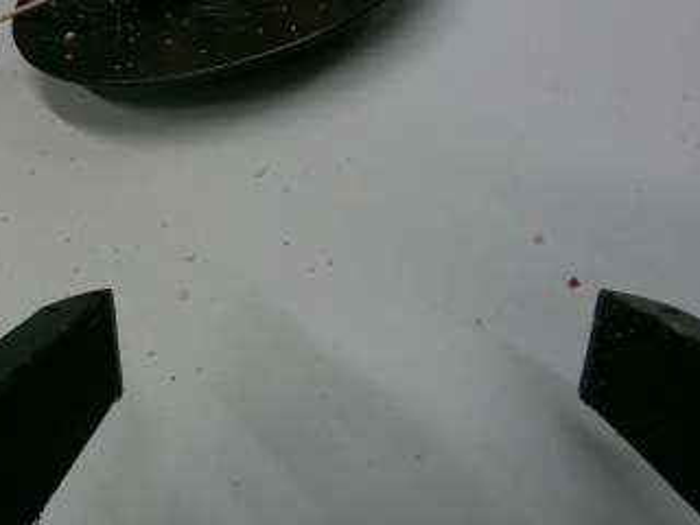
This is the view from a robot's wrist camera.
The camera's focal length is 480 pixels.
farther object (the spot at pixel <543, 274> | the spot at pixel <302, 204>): spot at pixel <302, 204>
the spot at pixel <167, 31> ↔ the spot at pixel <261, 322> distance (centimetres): 16
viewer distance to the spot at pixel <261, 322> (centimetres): 13
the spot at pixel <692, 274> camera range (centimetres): 13
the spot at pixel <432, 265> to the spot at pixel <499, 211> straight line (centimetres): 3
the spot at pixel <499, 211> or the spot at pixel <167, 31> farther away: spot at pixel <167, 31>
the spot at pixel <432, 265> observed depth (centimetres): 14
